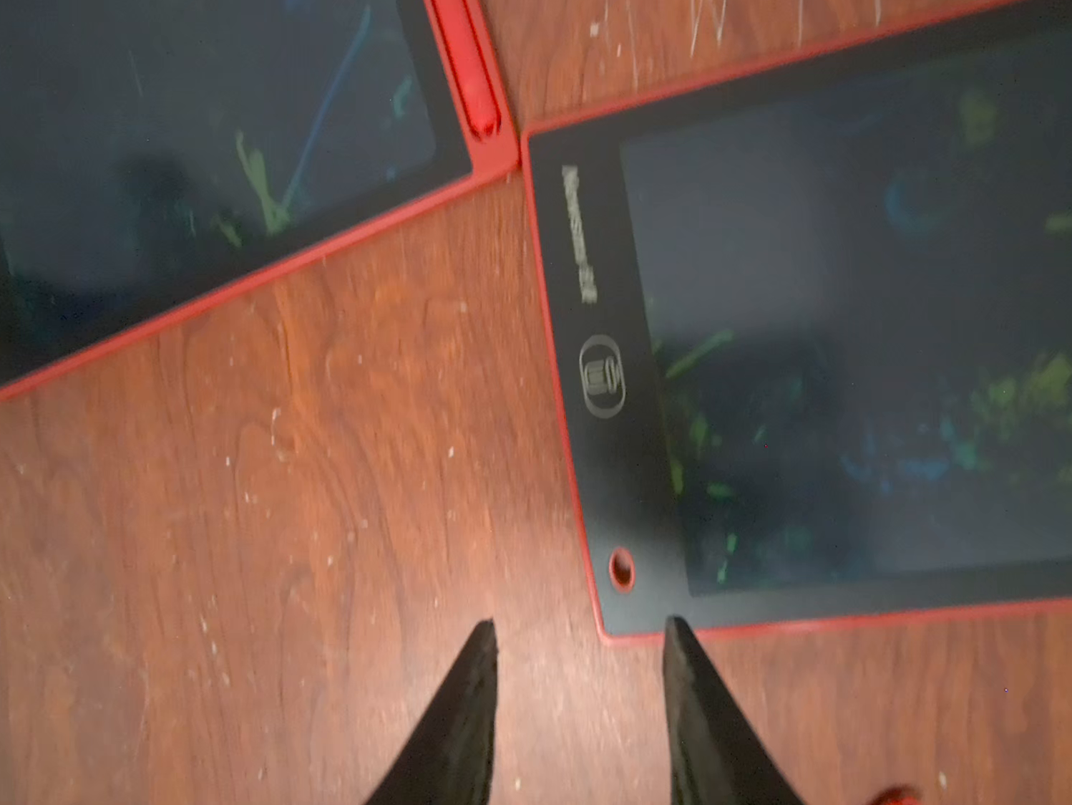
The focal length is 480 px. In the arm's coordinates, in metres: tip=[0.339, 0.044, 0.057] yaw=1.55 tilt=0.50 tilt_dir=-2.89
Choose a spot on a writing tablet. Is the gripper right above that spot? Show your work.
Writing tablet: at (919, 265)
Spot straight below the gripper: (613, 570)
Offset right in the picture ≈ 0.079 m
Offset up in the picture ≈ 0.079 m
Picture right, in the arm's axes = (cos(yaw), sin(yaw)) = (cos(1.55), sin(1.55)) = (0.021, 1.000)
Picture up, in the arm's axes = (-sin(yaw), cos(yaw)) = (-1.000, 0.021)
Move = offset right × picture right + offset up × picture up = 0.079 × (0.021, 1.000) + 0.079 × (-1.000, 0.021) = (-0.077, 0.081) m
Goal = tip + move = (0.339, 0.044) + (-0.077, 0.081) = (0.262, 0.125) m
Length of the move = √((-0.077)² + 0.081²) = 0.112 m
Lined up (within 0.02 m)? 0.112 ≥ 0.02, so no
